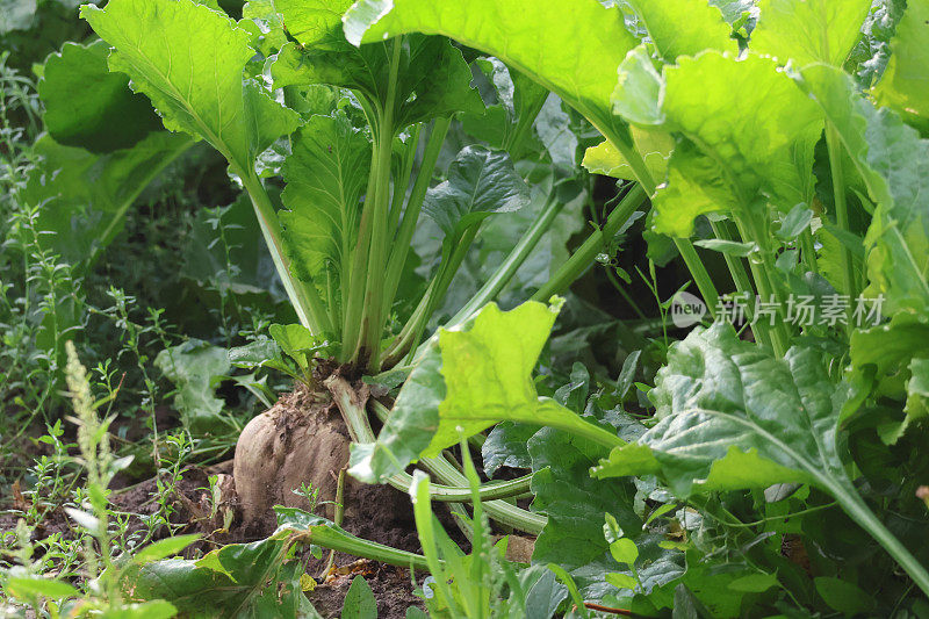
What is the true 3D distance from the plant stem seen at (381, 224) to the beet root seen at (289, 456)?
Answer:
The estimated distance from the beet root seen at (289, 456) to the plant stem seen at (381, 224) is 0.179 meters.
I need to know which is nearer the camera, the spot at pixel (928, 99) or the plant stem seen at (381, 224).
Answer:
In the comparison between the spot at pixel (928, 99) and the plant stem seen at (381, 224), the closer to the camera is the spot at pixel (928, 99).
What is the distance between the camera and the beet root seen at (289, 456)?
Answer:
The beet root seen at (289, 456) appears at a camera distance of 0.899 meters.
